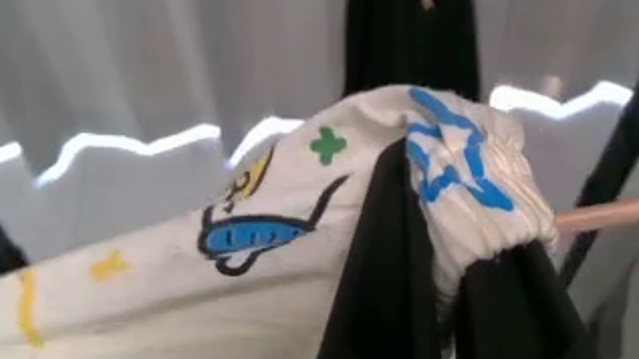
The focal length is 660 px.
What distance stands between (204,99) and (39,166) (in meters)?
0.38

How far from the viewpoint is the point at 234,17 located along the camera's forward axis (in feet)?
4.24

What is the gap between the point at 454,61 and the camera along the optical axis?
20.73 inches

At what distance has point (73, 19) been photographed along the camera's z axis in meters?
1.25

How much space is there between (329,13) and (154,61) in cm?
37.0

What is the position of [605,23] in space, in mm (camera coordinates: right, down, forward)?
(650, -353, 1425)

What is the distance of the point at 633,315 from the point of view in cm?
81.8

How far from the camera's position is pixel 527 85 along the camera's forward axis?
154.2 cm

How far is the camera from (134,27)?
1.28 m

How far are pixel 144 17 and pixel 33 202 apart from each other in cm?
48.1

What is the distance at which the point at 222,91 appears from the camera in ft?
4.69

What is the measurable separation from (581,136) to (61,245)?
3.904 feet

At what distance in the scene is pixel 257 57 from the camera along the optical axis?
55.02 inches

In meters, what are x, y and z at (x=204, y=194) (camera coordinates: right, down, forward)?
(-0.243, 0.034, 1.457)

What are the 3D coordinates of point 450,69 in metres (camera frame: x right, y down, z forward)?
(0.109, -0.090, 0.530)

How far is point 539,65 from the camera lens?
1.49m
